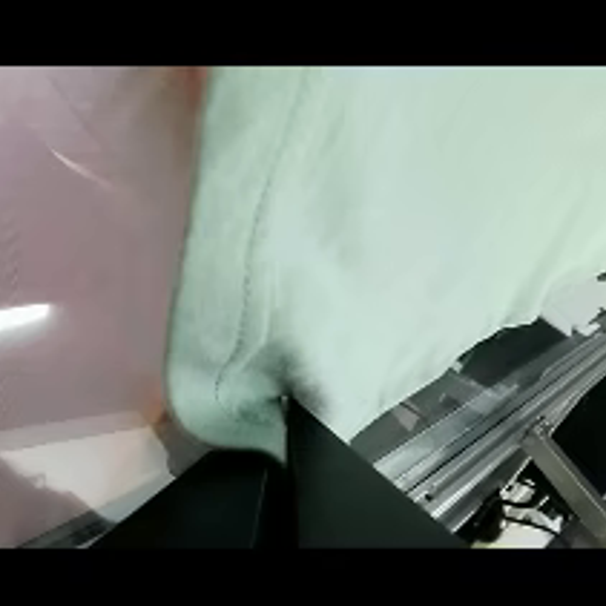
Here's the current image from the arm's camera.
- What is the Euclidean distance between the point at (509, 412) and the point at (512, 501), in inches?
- 7.6 inches.
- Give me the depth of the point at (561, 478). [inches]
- 20.8 inches.
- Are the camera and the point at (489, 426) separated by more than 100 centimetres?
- No.
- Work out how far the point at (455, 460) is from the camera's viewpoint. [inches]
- 19.2 inches.
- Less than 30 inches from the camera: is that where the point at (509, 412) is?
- Yes.
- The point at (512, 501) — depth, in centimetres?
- 68.4 centimetres.
